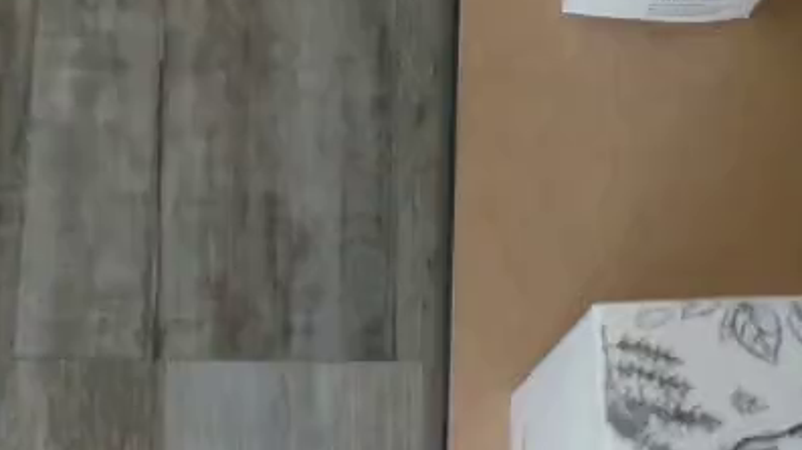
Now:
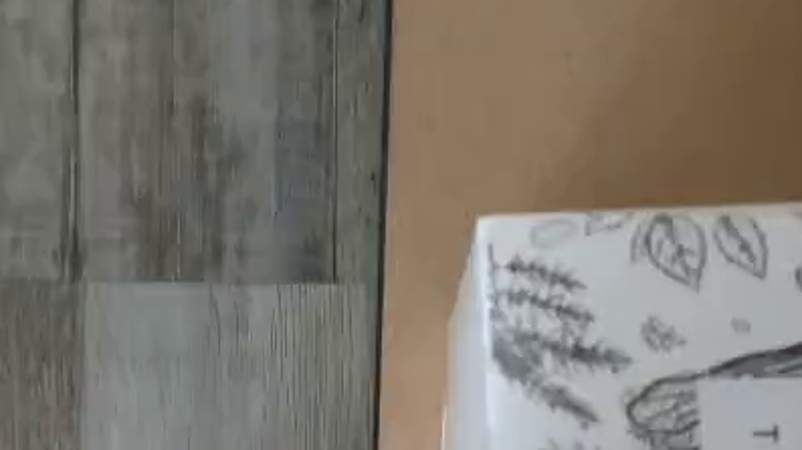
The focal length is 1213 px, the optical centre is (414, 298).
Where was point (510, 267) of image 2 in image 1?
[620, 345]
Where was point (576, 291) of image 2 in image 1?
[676, 365]
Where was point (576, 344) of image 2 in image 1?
[677, 408]
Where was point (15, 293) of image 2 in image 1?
[100, 371]
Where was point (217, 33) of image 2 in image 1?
[287, 133]
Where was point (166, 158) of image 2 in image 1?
[240, 247]
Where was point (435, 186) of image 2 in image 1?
[496, 273]
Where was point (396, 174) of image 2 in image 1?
[462, 262]
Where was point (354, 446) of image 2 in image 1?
out of view
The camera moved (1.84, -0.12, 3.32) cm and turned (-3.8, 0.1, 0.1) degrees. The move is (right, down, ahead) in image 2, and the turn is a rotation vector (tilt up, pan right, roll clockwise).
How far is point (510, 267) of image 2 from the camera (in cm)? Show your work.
Same point in image 1: (620, 345)
Lens distortion: small
With the camera's turn undone = (620, 345) rotated by (3.8, -0.1, -0.1) degrees = (618, 264)
Parallax in x = 618 − 510 = 108 px
Pixels from centre = 618 − 414 = 204 px
Depth = (focal length × move right − pixels from centre × move ahead) / parallax = (1213 × 1.84 − 204 × 3.32) / 108 = (2231.92 − 677.28) / 108 = 1554.64 / 108 = 14.4 cm
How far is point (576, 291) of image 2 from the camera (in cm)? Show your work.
Same point in image 1: (676, 365)
Lens distortion: small
With the camera's turn undone = (676, 365) rotated by (3.8, -0.1, -0.1) degrees = (673, 284)
Parallax in x = 673 − 576 = 97 px
Pixels from centre = 673 − 414 = 259 px
Depth = (focal length × move right − pixels from centre × move ahead) / parallax = (1213 × 1.84 − 259 × 3.32) / 97 = (2231.92 − 859.88) / 97 = 1372.04 / 97 = 14.1 cm
